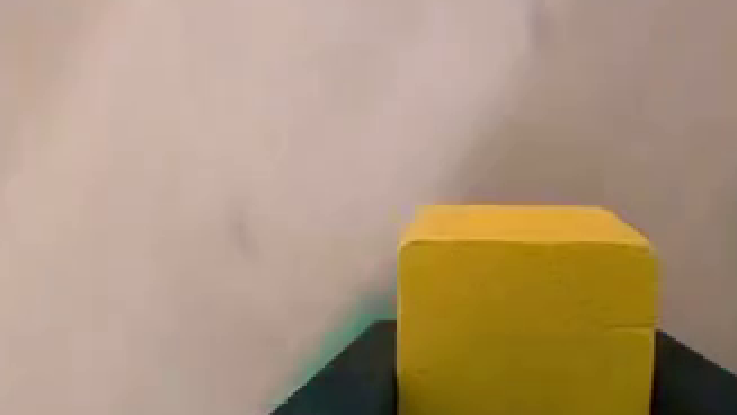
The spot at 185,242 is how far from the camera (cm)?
Maybe 18.0 centimetres.
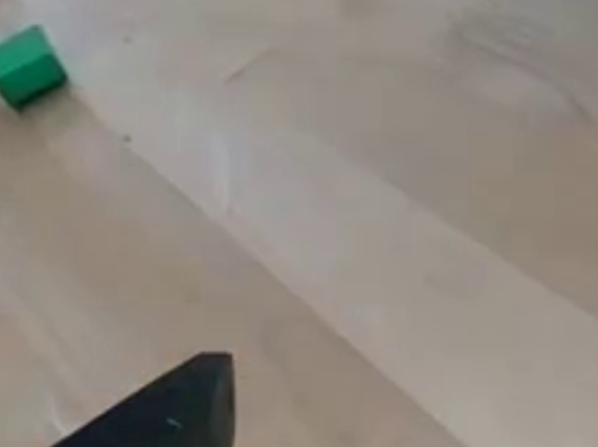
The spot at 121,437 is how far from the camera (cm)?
Maybe 8.2 centimetres.
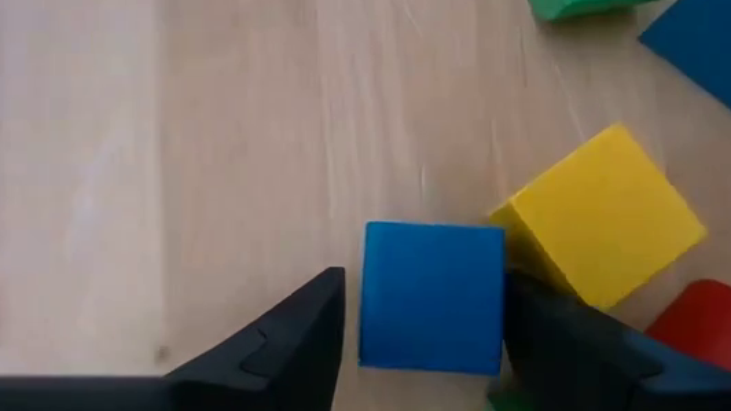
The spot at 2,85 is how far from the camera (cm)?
Maybe 13.2 centimetres.
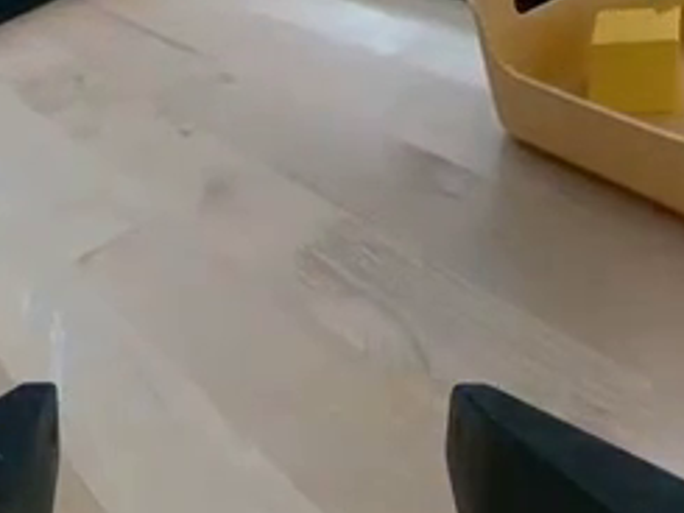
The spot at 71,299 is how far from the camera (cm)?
Maybe 33.8 centimetres.
